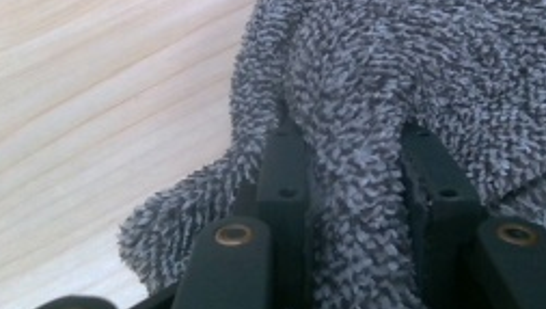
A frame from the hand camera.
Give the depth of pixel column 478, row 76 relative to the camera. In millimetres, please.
About 96 mm from the camera.
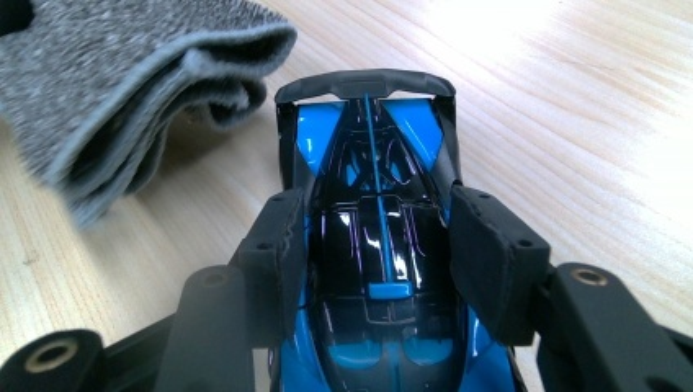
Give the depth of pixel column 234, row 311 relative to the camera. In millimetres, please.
About 56 mm from the camera.
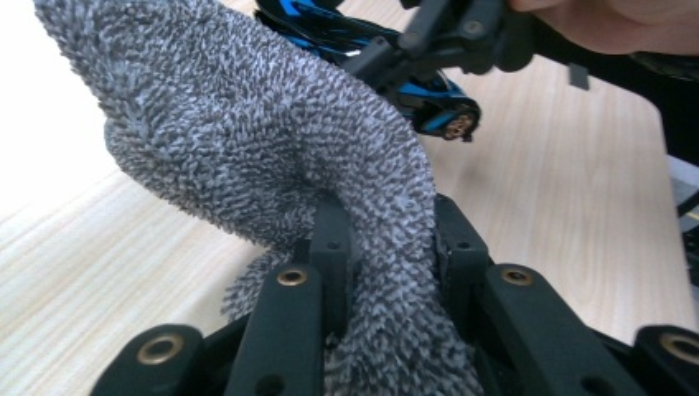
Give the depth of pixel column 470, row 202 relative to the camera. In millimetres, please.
About 252 mm from the camera.
